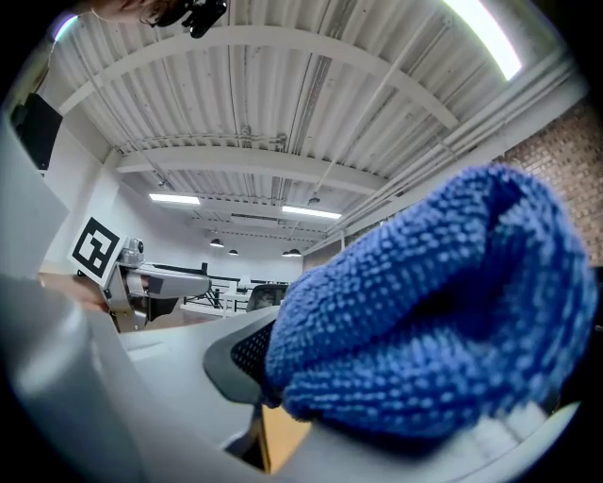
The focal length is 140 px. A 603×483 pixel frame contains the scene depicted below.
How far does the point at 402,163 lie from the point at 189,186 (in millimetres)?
4218

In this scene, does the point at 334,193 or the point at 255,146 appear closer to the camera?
the point at 255,146

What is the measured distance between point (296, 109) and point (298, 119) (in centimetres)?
12.9

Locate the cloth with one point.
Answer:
[424,312]

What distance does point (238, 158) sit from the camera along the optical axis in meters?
1.746

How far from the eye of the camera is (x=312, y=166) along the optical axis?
6.509 ft

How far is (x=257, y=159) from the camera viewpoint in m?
1.803

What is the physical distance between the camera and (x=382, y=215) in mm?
2719

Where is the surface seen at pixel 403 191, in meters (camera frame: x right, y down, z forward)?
(1.748, -0.806, 2.122)

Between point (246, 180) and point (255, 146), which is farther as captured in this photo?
point (246, 180)

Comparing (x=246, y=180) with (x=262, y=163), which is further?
(x=246, y=180)

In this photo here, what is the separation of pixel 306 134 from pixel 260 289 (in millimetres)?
1887

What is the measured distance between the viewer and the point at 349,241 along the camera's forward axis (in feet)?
12.691

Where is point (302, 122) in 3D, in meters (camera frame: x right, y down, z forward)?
(-0.004, -1.397, 1.457)

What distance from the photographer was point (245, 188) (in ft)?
9.270

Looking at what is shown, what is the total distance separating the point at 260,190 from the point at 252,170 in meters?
1.065

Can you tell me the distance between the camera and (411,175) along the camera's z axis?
5.484 feet

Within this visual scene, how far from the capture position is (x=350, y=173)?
214.0cm
